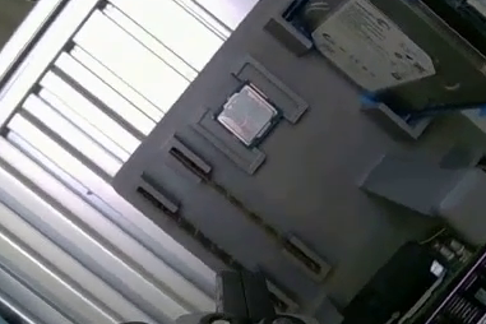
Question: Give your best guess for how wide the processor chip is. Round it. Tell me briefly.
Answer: Roughly 4 centimetres.

